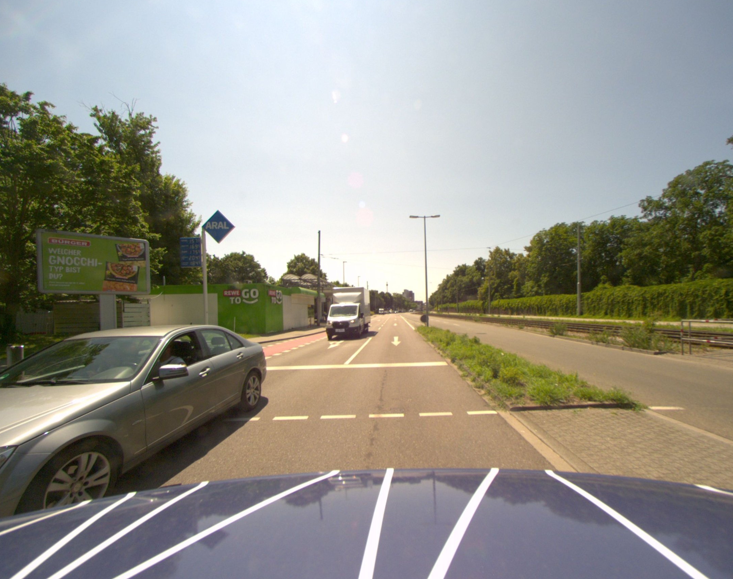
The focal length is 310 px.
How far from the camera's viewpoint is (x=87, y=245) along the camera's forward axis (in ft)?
52.4

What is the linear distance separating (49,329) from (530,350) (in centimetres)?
3370

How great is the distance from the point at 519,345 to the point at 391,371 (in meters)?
7.26

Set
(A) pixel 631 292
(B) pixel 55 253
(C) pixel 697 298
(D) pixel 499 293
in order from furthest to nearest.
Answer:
(D) pixel 499 293 → (A) pixel 631 292 → (C) pixel 697 298 → (B) pixel 55 253

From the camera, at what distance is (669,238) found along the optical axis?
28.0m

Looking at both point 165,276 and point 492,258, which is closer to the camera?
point 165,276

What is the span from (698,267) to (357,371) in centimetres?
4010

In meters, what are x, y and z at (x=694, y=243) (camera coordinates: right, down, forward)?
(30.68, -4.26, 26.83)

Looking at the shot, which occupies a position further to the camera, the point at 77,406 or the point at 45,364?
the point at 45,364

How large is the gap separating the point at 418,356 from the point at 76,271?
16.3 meters

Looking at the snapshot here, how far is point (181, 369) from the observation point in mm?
4191

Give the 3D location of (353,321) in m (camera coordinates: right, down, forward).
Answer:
(-0.68, 1.94, 18.20)

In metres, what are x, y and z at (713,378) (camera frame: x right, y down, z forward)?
(7.80, 1.97, 6.17)

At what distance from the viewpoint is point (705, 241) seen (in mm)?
24836

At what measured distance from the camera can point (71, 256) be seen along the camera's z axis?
15607 mm

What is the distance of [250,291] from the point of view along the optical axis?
77.9 ft

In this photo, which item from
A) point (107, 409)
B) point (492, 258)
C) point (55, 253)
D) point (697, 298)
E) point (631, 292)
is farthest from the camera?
point (492, 258)

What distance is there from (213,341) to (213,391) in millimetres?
827

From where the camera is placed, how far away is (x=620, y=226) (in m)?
38.4

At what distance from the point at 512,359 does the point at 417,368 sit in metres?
2.69

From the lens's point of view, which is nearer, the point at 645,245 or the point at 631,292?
the point at 631,292

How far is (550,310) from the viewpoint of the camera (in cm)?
4039

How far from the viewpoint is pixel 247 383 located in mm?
5039
